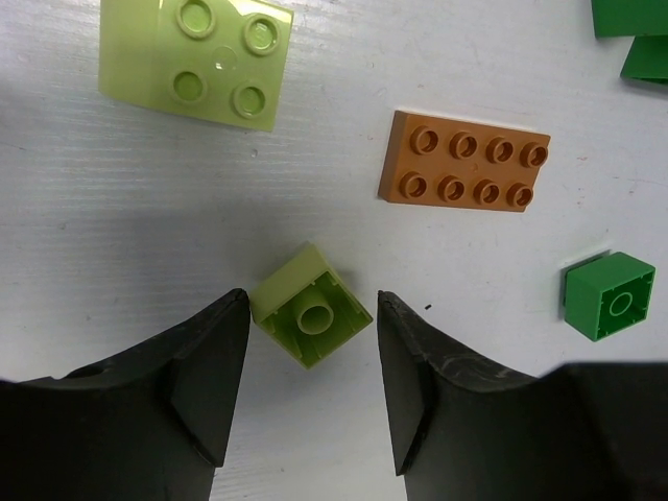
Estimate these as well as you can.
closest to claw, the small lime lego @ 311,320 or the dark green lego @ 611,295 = the small lime lego
